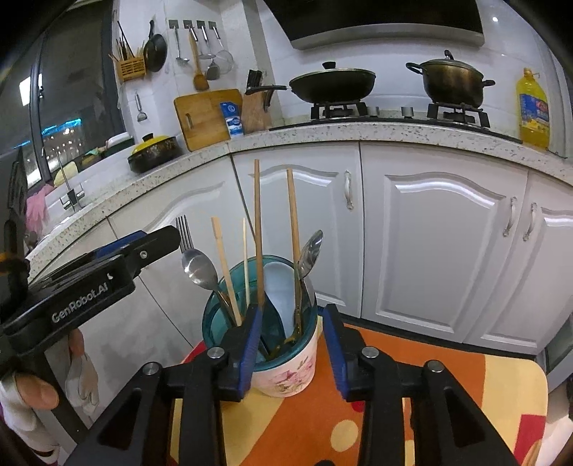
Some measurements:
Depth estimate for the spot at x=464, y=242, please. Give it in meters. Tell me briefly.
The depth of the spot at x=464, y=242 is 0.437m.

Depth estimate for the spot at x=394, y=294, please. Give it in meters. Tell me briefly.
The depth of the spot at x=394, y=294 is 0.672m.

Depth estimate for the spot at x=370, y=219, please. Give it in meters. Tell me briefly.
The depth of the spot at x=370, y=219 is 0.576m.

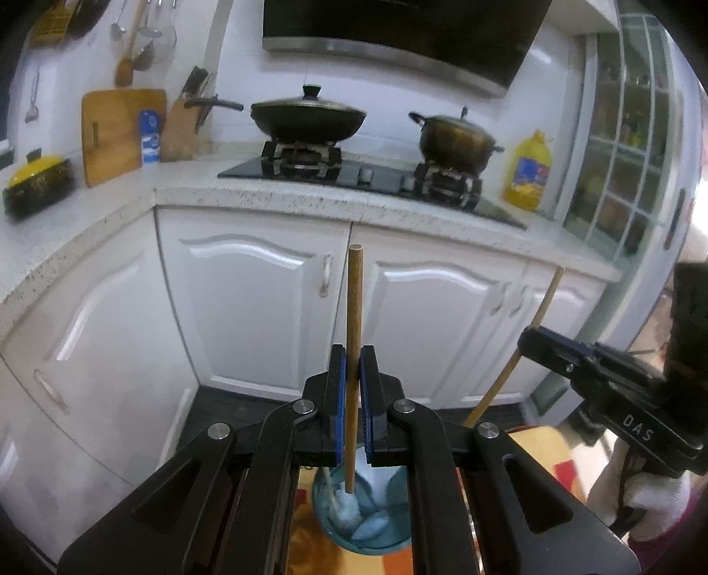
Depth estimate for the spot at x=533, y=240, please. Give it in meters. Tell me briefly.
The depth of the spot at x=533, y=240 is 0.526m.

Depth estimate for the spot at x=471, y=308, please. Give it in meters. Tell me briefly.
The depth of the spot at x=471, y=308 is 0.651m.

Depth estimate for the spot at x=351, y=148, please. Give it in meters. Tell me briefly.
The depth of the spot at x=351, y=148 is 0.949m.

